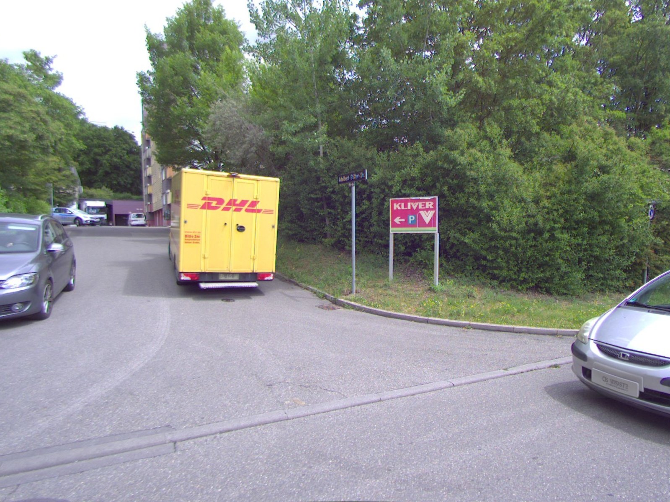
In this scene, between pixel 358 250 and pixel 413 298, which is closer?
pixel 413 298

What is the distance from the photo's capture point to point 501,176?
989 cm

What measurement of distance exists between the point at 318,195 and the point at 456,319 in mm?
7221

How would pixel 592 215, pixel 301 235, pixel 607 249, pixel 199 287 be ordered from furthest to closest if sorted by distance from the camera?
pixel 301 235 → pixel 607 249 → pixel 592 215 → pixel 199 287

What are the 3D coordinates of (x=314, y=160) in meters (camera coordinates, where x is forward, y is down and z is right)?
(12.73, -2.67, -0.63)

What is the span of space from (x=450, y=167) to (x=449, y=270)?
100 inches

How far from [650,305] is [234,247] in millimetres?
7274

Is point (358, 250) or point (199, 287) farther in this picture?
point (358, 250)

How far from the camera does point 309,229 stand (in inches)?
573

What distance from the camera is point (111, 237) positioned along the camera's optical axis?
780 inches

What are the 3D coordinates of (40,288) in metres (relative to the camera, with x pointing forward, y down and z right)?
(6.49, 0.55, -4.49)

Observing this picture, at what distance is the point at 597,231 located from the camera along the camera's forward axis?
1040 centimetres

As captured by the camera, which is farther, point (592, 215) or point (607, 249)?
point (607, 249)

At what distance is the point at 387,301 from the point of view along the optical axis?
874cm

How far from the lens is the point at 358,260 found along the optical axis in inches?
463

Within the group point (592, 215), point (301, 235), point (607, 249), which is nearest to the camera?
point (592, 215)

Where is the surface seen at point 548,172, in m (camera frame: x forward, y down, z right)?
(9.89, -1.86, 5.22)

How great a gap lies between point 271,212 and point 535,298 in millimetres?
6392

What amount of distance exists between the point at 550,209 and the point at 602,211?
144 cm

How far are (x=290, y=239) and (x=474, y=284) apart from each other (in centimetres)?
745

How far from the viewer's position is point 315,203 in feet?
44.3

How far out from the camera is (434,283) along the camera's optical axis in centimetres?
944

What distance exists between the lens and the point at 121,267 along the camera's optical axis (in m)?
12.0
